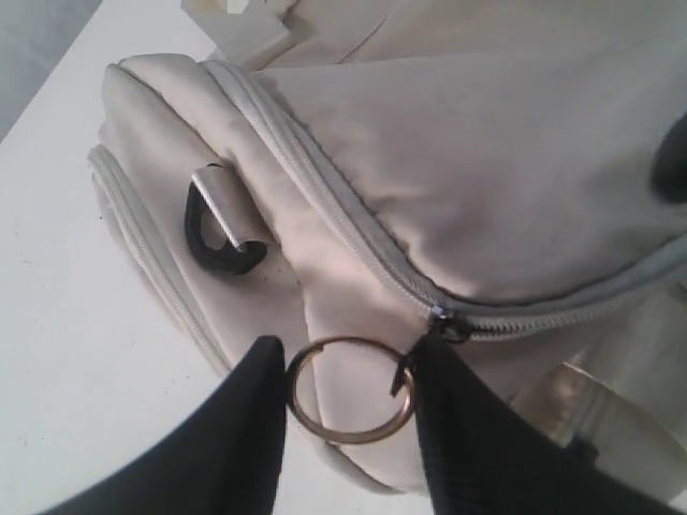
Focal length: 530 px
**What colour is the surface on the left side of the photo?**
White or pale grey

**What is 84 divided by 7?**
84 divided by 7 is 12.

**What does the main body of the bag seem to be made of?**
It seems to be made of a soft woven fabric.

**What distance separates the spot at column 610, row 405 from the zipper slider at pixel column 446, row 323?**
5.8 centimetres.

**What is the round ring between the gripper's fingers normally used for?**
It is a pull for opening and closing a zipper.

**the depth at the zipper slider at pixel column 446, row 323?**
14.6 centimetres.

